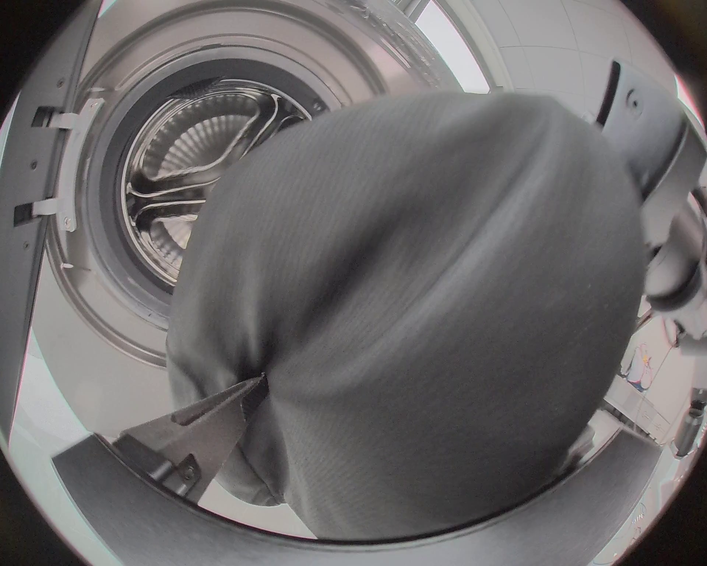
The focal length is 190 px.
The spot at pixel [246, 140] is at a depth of 333 mm.
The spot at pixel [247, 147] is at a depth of 338 mm.
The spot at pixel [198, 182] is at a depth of 313 mm.
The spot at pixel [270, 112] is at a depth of 338 mm.
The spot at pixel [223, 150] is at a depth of 317 mm.
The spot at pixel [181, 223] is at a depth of 337 mm.
